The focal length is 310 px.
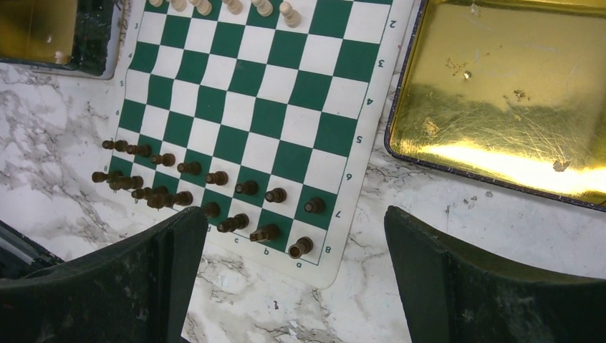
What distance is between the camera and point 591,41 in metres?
0.237

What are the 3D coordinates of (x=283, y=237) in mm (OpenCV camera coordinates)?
(-20, 68, 321)

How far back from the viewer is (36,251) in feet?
1.470

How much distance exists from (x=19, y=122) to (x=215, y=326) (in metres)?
0.423

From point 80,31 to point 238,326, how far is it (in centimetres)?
37.6

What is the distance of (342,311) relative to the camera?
303 mm

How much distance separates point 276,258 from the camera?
1.063 feet

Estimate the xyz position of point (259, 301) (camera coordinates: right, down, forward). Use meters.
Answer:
(-0.046, 0.139, 0.331)

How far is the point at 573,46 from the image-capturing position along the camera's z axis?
240 millimetres

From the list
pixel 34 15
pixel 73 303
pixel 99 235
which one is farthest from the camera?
pixel 34 15

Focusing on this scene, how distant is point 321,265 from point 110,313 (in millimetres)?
246

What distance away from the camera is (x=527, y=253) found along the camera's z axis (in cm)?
25.2

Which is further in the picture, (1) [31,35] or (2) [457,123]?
(1) [31,35]

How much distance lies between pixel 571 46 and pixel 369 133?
0.553 feet

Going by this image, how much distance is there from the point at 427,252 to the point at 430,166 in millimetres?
152

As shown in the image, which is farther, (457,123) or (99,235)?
(99,235)

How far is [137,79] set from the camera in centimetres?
38.4

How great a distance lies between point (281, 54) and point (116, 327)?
0.963 feet

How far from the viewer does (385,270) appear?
11.39 inches

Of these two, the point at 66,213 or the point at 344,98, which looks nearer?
the point at 344,98

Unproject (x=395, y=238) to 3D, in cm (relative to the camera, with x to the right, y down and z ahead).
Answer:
(4.0, 2.9, 13.2)

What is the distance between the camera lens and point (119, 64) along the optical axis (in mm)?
394

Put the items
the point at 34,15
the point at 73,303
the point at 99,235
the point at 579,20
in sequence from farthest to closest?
1. the point at 34,15
2. the point at 99,235
3. the point at 579,20
4. the point at 73,303
